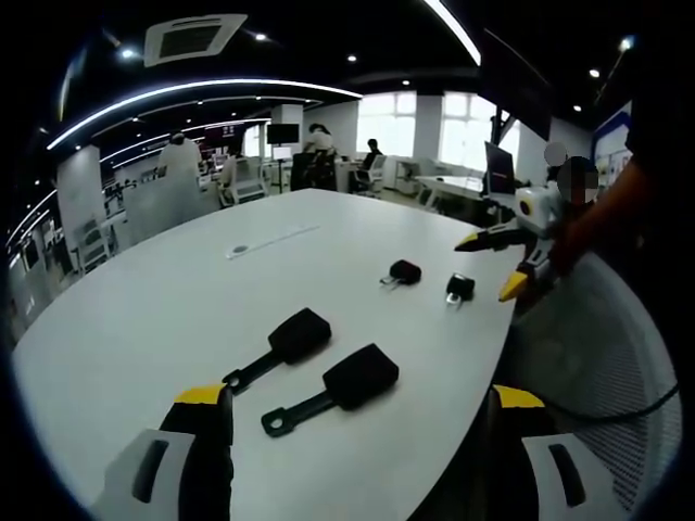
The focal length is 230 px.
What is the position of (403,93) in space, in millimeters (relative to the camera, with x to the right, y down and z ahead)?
(1049, -4240, 4022)

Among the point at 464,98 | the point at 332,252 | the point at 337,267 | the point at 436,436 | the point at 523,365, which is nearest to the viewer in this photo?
the point at 436,436

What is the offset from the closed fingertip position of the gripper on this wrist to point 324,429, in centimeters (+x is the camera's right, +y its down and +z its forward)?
(-3.8, 9.6, 7.9)

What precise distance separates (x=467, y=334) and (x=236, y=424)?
1.079ft

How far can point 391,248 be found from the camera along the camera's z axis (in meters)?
0.56

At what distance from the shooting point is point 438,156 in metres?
4.18

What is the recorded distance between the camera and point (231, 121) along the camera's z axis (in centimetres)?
501.2

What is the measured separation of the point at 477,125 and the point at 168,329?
5.15m

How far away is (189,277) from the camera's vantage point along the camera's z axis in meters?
0.41

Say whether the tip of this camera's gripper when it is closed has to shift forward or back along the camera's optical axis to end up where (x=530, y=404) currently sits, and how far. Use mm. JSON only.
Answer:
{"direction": "back", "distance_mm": 50}

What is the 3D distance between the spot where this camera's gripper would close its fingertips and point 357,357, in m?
0.13

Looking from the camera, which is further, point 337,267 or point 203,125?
point 203,125

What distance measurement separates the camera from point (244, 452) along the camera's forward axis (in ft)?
0.52

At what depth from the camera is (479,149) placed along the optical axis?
357.7 centimetres

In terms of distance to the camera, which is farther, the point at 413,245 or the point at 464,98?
the point at 464,98

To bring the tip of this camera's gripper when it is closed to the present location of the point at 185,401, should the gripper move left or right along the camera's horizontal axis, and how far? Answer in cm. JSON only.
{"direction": "left", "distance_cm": 7.3}

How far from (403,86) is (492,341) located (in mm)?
5815

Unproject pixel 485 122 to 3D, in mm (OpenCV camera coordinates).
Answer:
(2516, -3046, 3255)

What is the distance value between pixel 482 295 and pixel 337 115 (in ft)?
22.03

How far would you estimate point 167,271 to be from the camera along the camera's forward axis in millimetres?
426

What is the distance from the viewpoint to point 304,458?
0.16 m

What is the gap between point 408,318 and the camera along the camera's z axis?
0.34m

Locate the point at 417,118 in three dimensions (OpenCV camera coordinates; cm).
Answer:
(130.8, -347.9, 408.5)

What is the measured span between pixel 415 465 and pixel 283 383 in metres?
0.17

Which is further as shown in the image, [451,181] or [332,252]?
[451,181]

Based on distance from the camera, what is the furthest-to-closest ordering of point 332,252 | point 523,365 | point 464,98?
point 464,98 → point 332,252 → point 523,365

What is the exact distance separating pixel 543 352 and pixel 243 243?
68.8 centimetres
